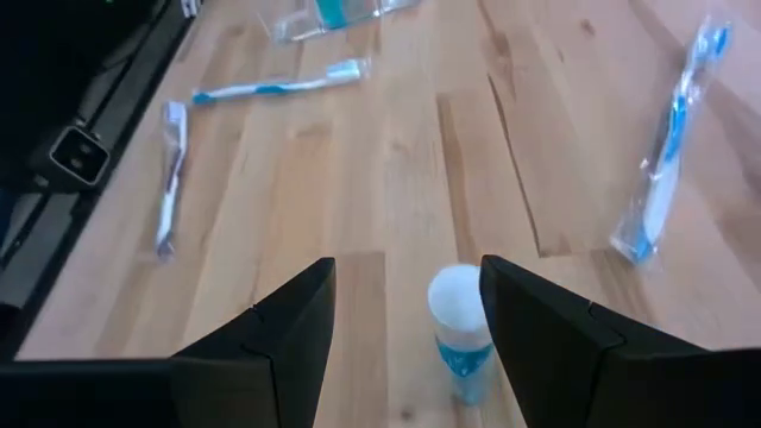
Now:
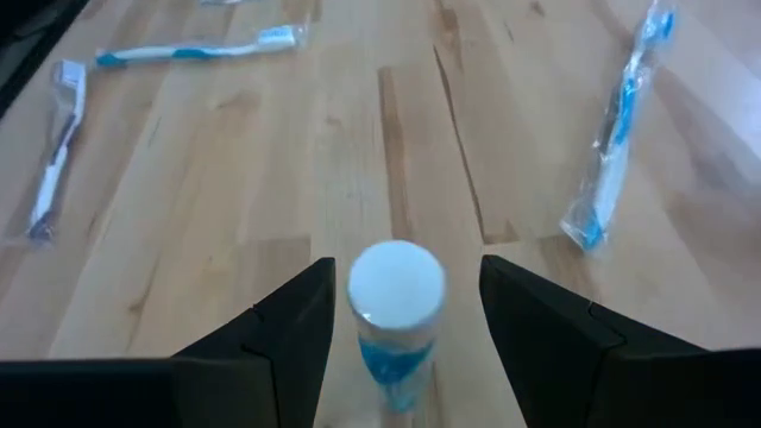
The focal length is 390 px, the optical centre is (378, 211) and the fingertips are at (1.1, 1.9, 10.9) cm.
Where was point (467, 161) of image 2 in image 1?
[522, 180]
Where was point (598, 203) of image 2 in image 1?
[647, 220]
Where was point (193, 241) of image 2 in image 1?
[285, 255]
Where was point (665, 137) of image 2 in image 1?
[717, 153]
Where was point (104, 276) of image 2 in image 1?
[217, 285]
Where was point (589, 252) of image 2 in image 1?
[639, 265]
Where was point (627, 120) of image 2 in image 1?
[677, 139]
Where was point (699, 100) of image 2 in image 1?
[755, 114]
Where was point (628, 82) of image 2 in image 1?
[678, 102]
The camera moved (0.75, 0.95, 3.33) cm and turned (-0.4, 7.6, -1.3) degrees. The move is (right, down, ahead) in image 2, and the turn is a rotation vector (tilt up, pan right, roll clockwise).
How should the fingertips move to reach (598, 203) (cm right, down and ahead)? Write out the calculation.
Same point in image 1: (647, 220)
Lens distortion: small, but there's too little parallax to triangulate reliably
Depth ≈ 18.5 cm
Right of the camera ≈ 10.6 cm
Down from the camera ≈ -0.4 cm
Offset = (right, down, depth) − fingertips = (10.6, -0.4, 18.5) − (1.1, 1.9, 10.9) = (9.5, -2.3, 7.6) cm
Would closing now pinch that exact spot? no
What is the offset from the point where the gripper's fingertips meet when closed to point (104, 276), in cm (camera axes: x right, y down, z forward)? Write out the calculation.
Same point in image 1: (217, 285)
Lens distortion: small
Without the rotation = (217, 285) rotated by (0.4, -7.6, 1.3) degrees = (151, 283)
Disparity in x = 151 − 104 = 47 px
Pixels from centre = 151 − 378 = -227 px
Depth = (focal length × move right − pixels from centre × move ahead) / disparity = (390 × 0.75 − (-227) × 3.33) / 47 = (292.5 − (-755.91)) / 47 = 1048.41 / 47 = 22.3 cm
Right of the camera ≈ -15.9 cm
Down from the camera ≈ 3.8 cm
Offset = (right, down, depth) − fingertips = (-15.9, 3.8, 22.3) − (1.1, 1.9, 10.9) = (-17.0, 1.9, 11.4) cm
Would closing now pinch that exact spot? no
